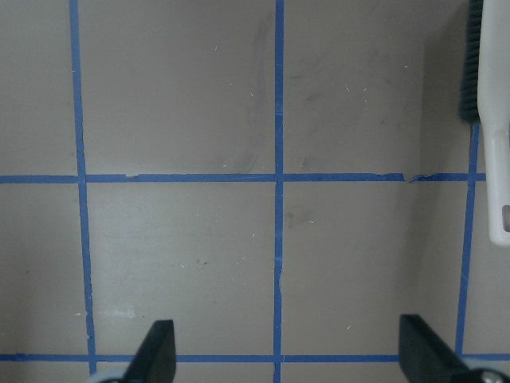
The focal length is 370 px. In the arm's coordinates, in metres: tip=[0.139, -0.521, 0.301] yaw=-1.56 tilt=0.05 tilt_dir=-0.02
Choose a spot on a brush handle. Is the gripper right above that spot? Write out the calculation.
Brush handle: at (495, 37)
Going straight down, the gripper lands at: (268, 224)
Offset right in the image: about 0.237 m
Offset up in the image: about 0.200 m
Image right, in the arm's axes = (cos(yaw), sin(yaw)) = (cos(-1.56), sin(-1.56)) = (0.011, -1.000)
Image up, in the arm's axes = (-sin(yaw), cos(yaw)) = (1.000, 0.011)
Move = offset right * image right + offset up * image up = 0.237 * (0.011, -1.000) + 0.200 * (1.000, 0.011) = (0.203, -0.235) m
Goal = tip + move = (0.139, -0.521) + (0.203, -0.235) = (0.342, -0.756) m
Length of the move = sqrt(0.203^2 + (-0.235)^2) = 0.311 m
Lined up (within 0.02 m)? 0.311 >= 0.02, so no
